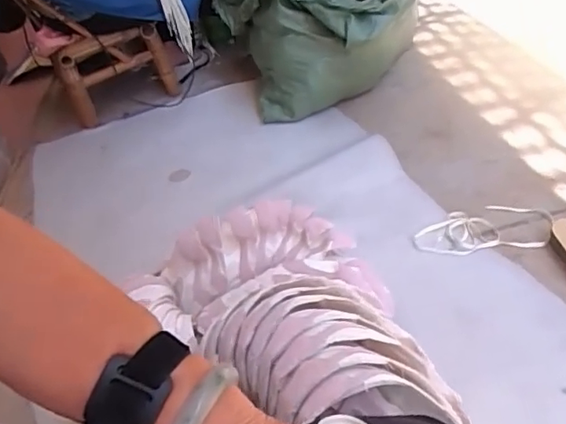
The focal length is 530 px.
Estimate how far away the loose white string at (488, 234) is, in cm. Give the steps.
Edges: (413, 235), (552, 221)
True span ≈ 26.7 cm
Span in pixels = √((552 - 413)² + (235 - 221)²) = 140 px
Depth = focal length · true span / span in pixels = 530 · 26.7 / 140 = 101.1 cm
